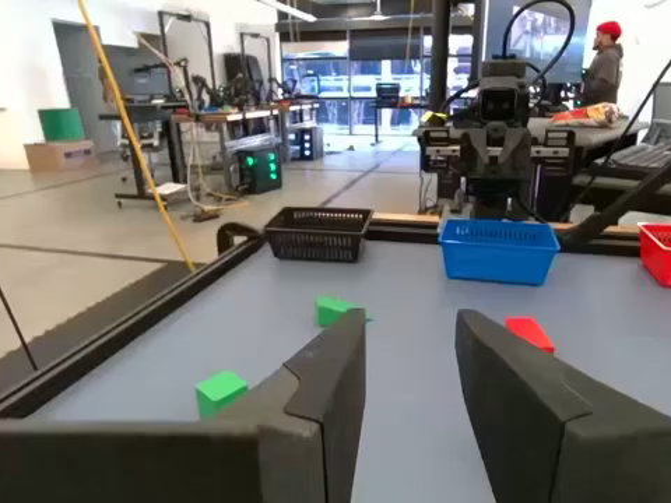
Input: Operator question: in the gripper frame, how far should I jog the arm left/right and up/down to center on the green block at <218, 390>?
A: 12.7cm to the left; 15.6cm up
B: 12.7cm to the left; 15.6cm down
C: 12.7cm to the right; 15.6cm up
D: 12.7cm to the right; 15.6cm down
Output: B
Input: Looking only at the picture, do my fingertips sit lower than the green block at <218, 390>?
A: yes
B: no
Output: B
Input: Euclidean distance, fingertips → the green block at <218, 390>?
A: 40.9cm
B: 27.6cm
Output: B
